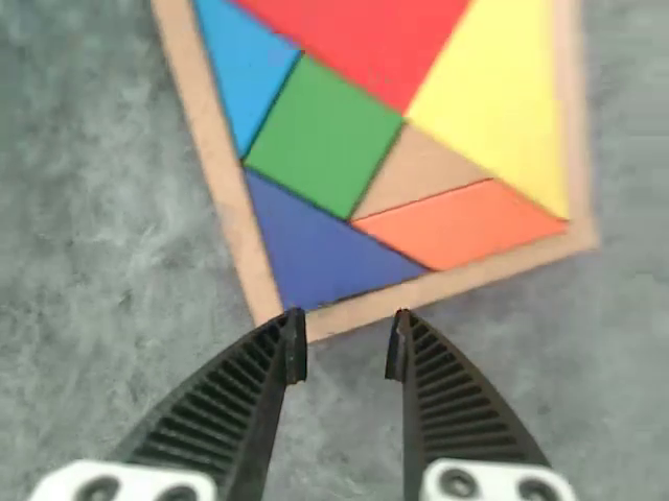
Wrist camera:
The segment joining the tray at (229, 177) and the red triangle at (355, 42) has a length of 5.5 centimeters.
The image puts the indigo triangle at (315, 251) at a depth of 15.4 centimeters.
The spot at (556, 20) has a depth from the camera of 15.3 centimeters.
